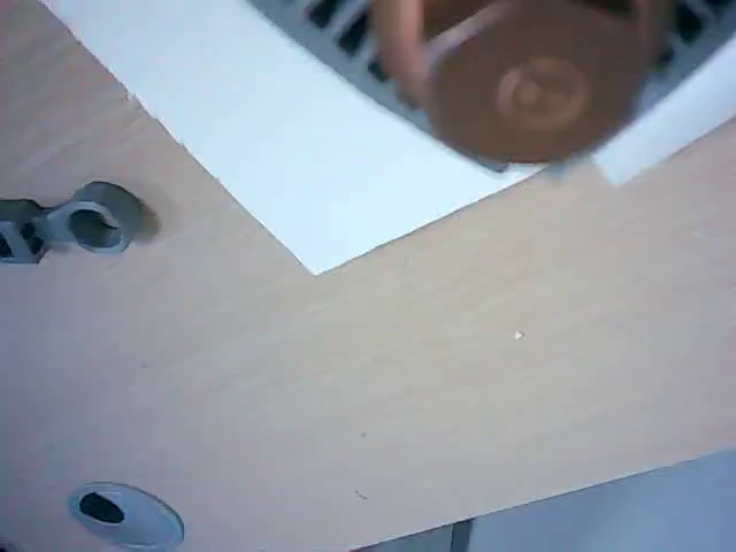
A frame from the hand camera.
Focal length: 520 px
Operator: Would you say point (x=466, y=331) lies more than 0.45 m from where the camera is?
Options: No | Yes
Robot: No
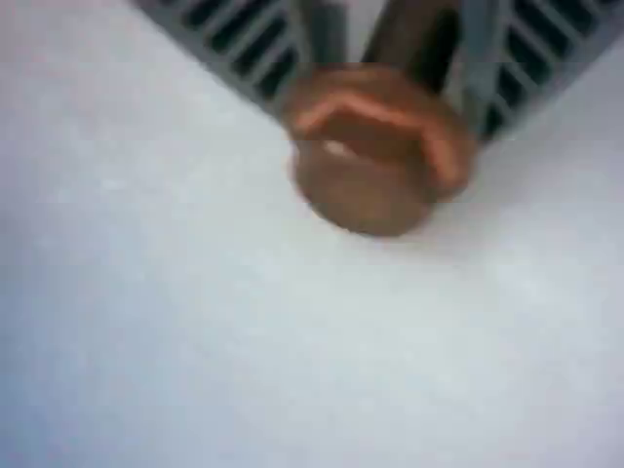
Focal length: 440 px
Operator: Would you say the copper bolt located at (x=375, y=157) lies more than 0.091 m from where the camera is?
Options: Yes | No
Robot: No
